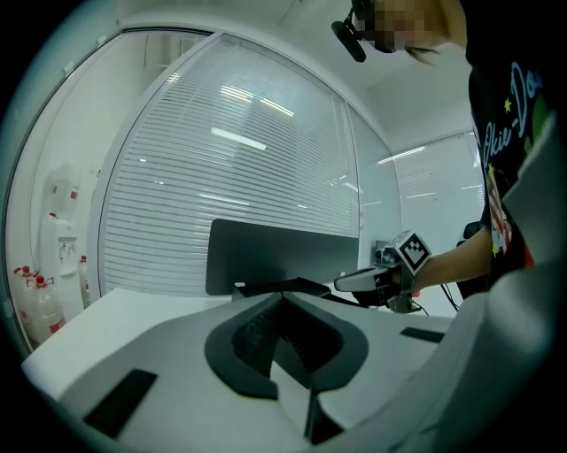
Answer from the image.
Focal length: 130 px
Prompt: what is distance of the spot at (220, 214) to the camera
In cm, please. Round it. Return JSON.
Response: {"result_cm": 42}

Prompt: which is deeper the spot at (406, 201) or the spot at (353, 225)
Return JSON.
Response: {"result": "spot at (406, 201)"}

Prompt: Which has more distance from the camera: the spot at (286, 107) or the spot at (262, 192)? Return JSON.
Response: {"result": "spot at (286, 107)"}

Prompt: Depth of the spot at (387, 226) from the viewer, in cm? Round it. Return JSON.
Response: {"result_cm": 113}

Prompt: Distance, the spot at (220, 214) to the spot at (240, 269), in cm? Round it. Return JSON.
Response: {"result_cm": 19}

